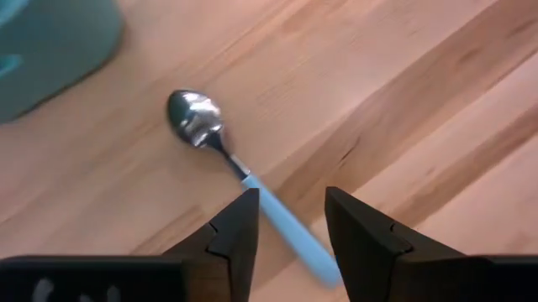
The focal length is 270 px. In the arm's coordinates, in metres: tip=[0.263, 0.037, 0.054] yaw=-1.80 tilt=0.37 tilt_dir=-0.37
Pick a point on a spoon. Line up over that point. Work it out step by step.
Spoon: pixel (195, 118)
Spot straight below the gripper: (281, 184)
Offset right in the image ≈ -0.054 m
Offset up in the image ≈ 0.041 m
Image right, in the arm's axes = (cos(yaw), sin(yaw)) = (cos(-1.80), sin(-1.80)) = (-0.227, -0.974)
Image up, in the arm's axes = (-sin(yaw), cos(yaw)) = (0.974, -0.227)
Move = offset right × image right + offset up × image up = -0.054 × (-0.227, -0.974) + 0.041 × (0.974, -0.227) = (0.052, 0.043) m
Target = tip + move = (0.263, 0.037) + (0.052, 0.043) = (0.315, 0.080) m
Length of the move = √(0.052² + 0.043²) = 0.067 m
Lined up to begin with (within 0.02 m)? 0.067 ≥ 0.02, so no
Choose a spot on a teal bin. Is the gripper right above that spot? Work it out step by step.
Teal bin: pixel (60, 33)
Spot straight below the gripper: (281, 184)
Offset right in the image ≈ -0.107 m
Offset up in the image ≈ 0.075 m
Image right, in the arm's axes = (cos(yaw), sin(yaw)) = (cos(-1.80), sin(-1.80)) = (-0.227, -0.974)
Image up, in the arm's axes = (-sin(yaw), cos(yaw)) = (0.974, -0.227)
Move = offset right × image right + offset up × image up = -0.107 × (-0.227, -0.974) + 0.075 × (0.974, -0.227) = (0.097, 0.087) m
Target = tip + move = (0.263, 0.037) + (0.097, 0.087) = (0.360, 0.124) m
Length of the move = √(0.097² + 0.087²) = 0.130 m
Lined up (within 0.02 m)? 0.130 ≥ 0.02, so no
